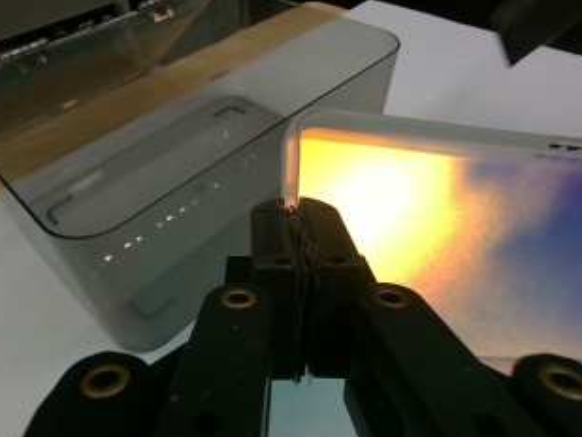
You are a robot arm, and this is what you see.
The depth at the surface at (48, 70) is 0.256m.
Given the surface at (292, 338) and the surface at (496, 277), the farther one from the lens is the surface at (496, 277).
Looking through the camera, the surface at (74, 210) is about 0.283m away.
Along the camera's viewing axis, the surface at (258, 102) is 0.383m out.
The surface at (240, 296) appears at a camera distance of 0.069m.
